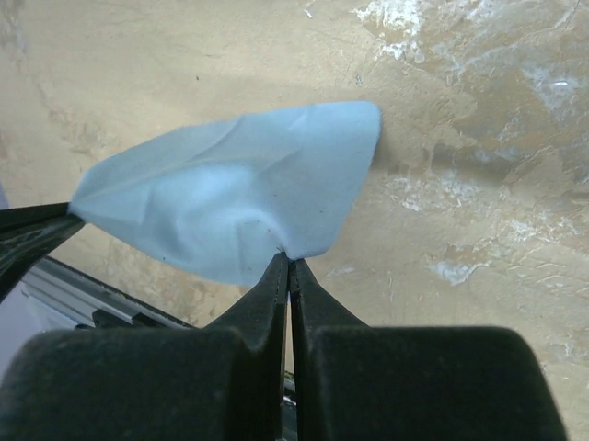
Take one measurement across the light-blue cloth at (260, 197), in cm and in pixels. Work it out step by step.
Real span ≈ 13.5 cm
Edge pixels: (100, 227), (365, 178)
Span in the image = √((365 − 100)² + (227 − 178)²) = 269 px
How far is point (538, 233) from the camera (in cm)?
17.3
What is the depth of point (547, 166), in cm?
16.1
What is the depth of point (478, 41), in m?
0.156
